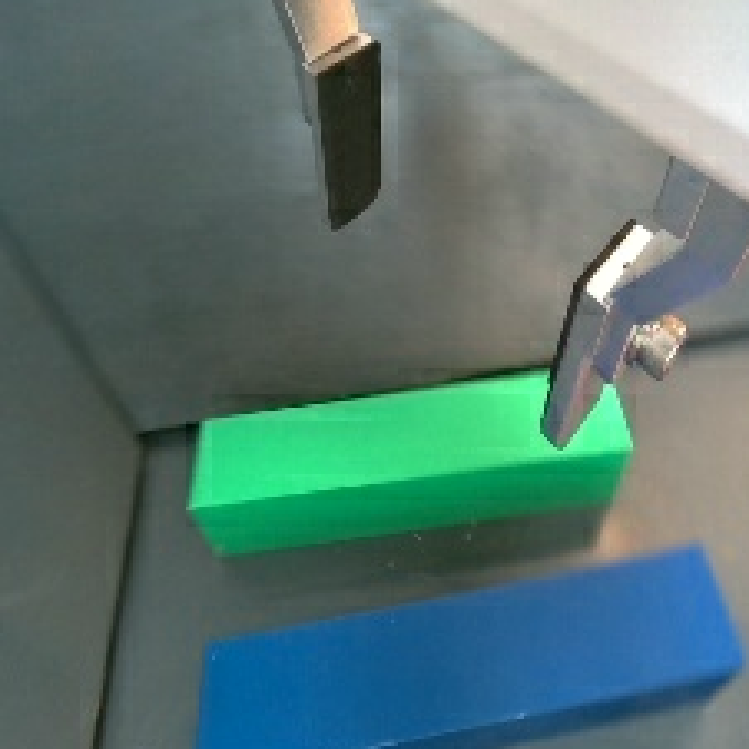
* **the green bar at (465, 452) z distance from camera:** 23.5 cm.
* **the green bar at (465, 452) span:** 19.8 cm.
